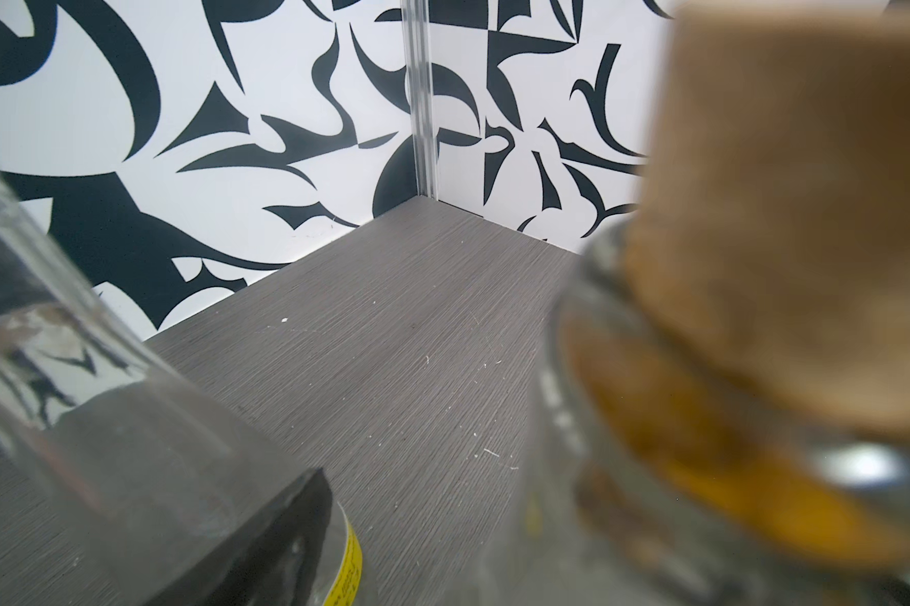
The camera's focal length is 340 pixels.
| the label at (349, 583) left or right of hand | left |
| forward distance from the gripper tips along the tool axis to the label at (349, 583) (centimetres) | 4 |
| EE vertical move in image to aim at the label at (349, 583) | down |
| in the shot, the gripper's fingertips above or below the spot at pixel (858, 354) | below |
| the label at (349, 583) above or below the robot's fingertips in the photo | below |
